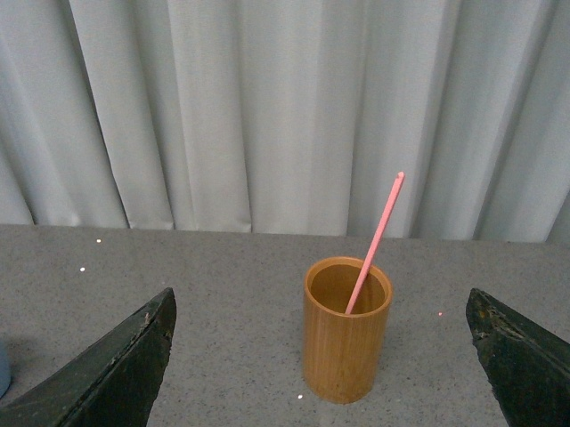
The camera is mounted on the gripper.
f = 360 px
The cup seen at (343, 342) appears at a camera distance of 313 mm.
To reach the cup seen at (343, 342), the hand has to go right.
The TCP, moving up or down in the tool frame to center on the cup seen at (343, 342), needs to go 183 mm down.
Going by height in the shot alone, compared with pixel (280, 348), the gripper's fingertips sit higher.
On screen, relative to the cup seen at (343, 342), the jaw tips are higher.
